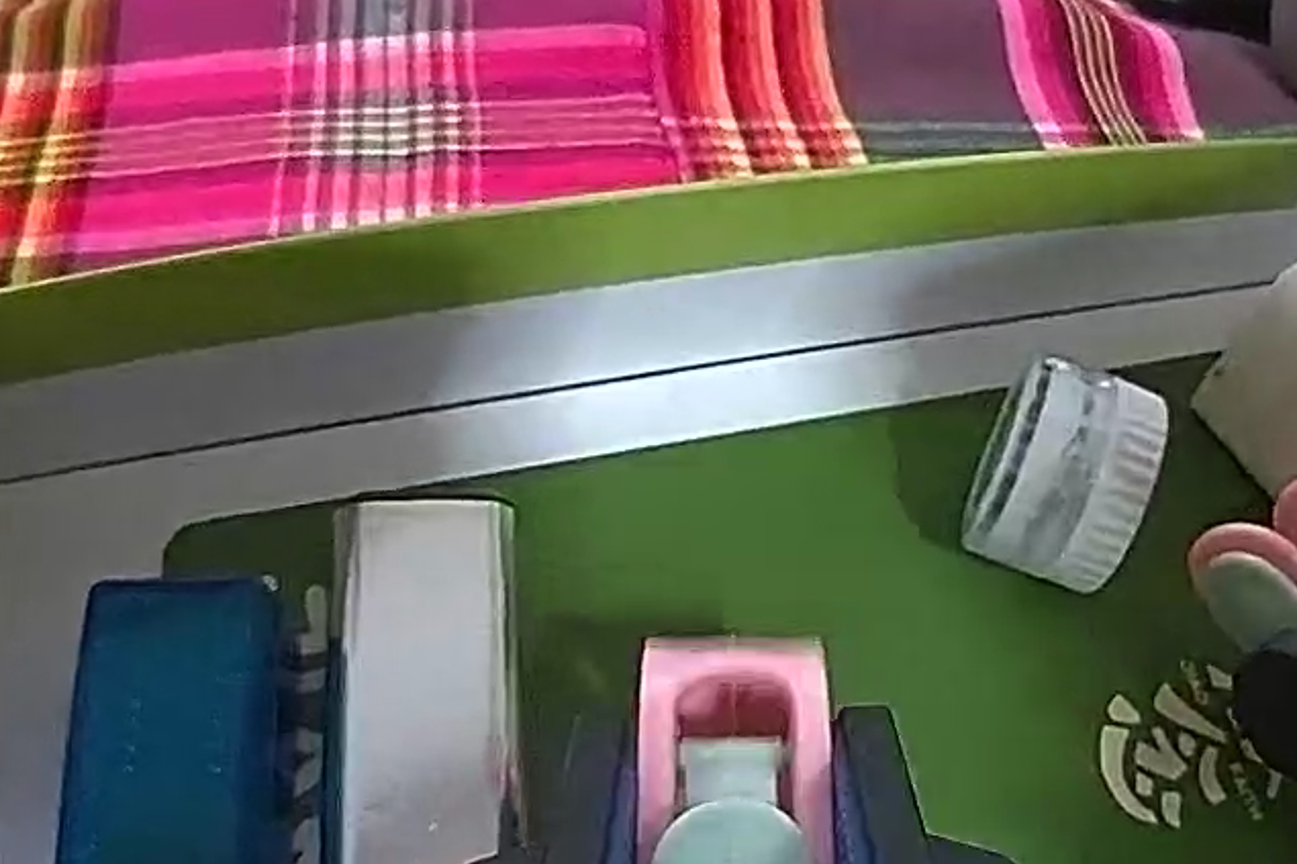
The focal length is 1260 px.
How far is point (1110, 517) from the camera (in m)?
0.143
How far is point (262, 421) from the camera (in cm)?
15.3
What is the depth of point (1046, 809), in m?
0.143
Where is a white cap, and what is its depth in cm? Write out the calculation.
Pixel: (1069, 468)
Opposite edges: (1031, 573), (1105, 373)
Apparent span = sqrt((1105 - 1031)^2 + (573 - 373)^2) = 213 px
Actual span ≈ 2.6 cm
Distance from the camera = focal length * actual span / apparent span = 1260 * 2.6 / 213 = 15.4 cm
